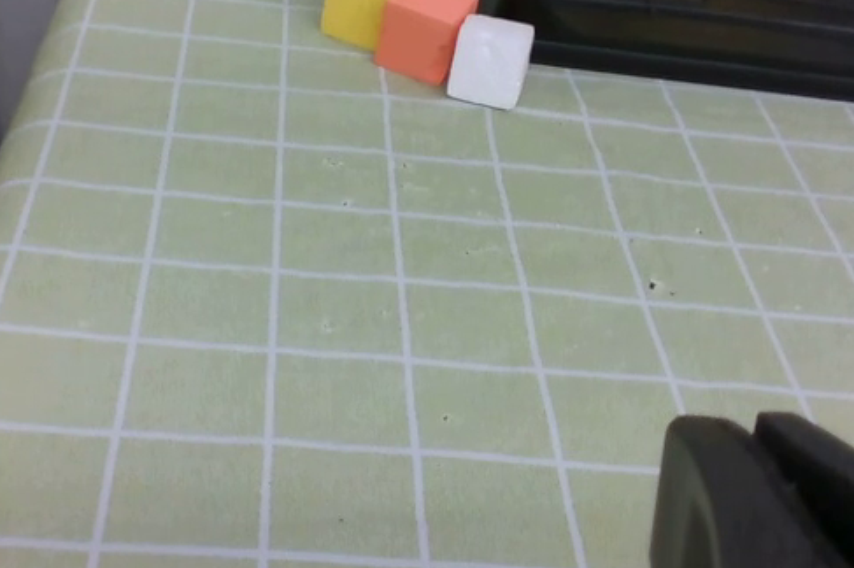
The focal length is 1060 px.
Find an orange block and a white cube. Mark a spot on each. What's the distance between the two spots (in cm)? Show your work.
Orange block: at (427, 9), depth ≈ 48.8 cm
White cube: at (491, 46), depth ≈ 47.9 cm
Difference in the image plane ≈ 3.4 cm
Depth difference = 48.8 − 47.9 = 0.9 cm
Total distance = √(difference in the image plane² + depth difference²) = √(3.4² + 0.9²) = 3.5 cm
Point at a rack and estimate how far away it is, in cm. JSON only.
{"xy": [791, 11], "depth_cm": 56.7}
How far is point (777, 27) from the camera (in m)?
0.533
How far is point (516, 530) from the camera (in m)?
0.324
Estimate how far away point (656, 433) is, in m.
0.361
